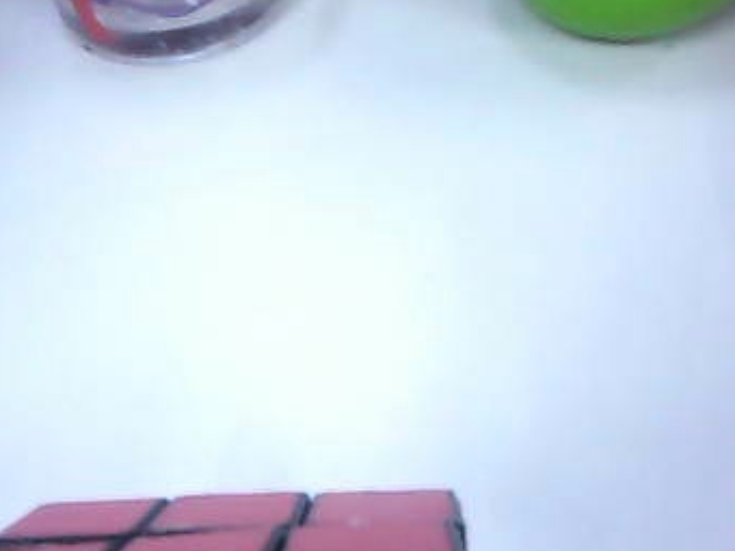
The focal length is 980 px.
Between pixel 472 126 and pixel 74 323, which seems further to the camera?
pixel 472 126

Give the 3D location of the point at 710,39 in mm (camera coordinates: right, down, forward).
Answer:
(91, -63, 271)

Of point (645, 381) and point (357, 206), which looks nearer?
point (645, 381)

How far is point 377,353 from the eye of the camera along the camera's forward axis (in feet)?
0.686

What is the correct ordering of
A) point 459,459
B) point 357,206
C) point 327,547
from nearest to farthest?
point 327,547 < point 459,459 < point 357,206

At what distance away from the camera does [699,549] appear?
0.583 feet

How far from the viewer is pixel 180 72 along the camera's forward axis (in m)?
0.278

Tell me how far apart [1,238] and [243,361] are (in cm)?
7.6

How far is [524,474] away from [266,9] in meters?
0.168

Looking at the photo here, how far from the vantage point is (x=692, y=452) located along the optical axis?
0.190 metres

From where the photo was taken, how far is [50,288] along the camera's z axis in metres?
0.226

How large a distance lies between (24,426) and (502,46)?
162 mm

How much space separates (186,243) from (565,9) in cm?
11.4

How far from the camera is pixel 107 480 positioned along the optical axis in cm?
19.2

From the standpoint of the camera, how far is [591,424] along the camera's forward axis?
0.641ft

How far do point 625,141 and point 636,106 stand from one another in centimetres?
1.4

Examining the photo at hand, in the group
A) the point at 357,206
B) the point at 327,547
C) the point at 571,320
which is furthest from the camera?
the point at 357,206

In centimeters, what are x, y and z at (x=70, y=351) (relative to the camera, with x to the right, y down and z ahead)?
(-6.6, 1.7, 21.4)

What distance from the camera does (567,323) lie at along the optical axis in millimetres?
211

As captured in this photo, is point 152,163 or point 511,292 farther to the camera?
point 152,163

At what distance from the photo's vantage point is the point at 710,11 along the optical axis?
10.18 inches

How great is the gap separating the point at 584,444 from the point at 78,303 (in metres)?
0.115

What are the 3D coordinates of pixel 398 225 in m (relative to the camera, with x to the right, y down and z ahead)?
(0.007, -0.012, 0.233)
